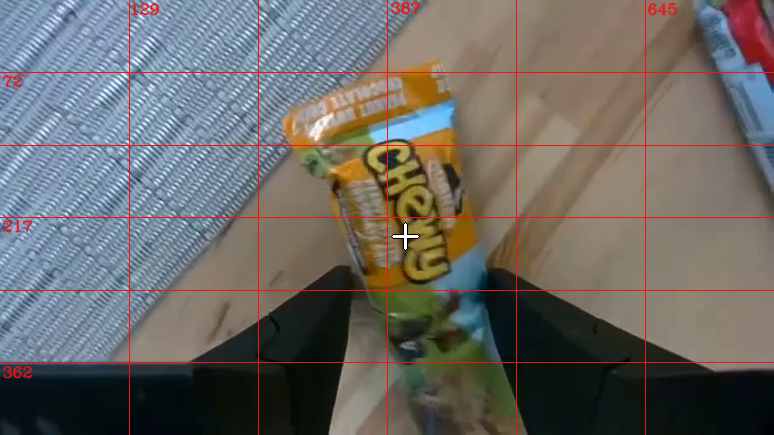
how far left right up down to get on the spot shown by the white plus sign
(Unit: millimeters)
6 millimetres to the left, 21 millimetres up

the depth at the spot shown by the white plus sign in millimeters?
90 millimetres

